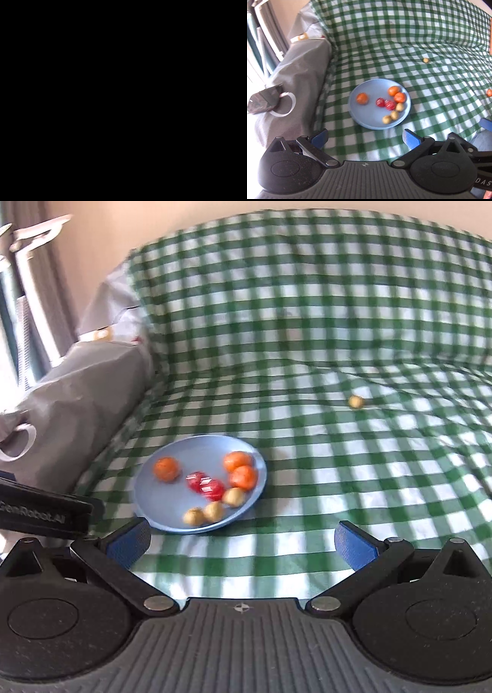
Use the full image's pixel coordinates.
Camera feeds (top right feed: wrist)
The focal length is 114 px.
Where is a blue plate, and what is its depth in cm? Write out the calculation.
Location: (369, 122)
Endpoints: (347, 104), (411, 104)
Size in pixels = 411 − 347 = 64 px
True size ≈ 20.1 cm
Distance = focal length × true size ÷ size in pixels = 114 × 20.1 ÷ 64 = 35.8 cm
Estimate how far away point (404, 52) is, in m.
0.545
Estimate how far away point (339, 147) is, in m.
0.303
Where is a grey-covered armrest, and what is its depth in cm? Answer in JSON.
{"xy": [297, 79], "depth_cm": 30.1}
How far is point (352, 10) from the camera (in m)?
0.475
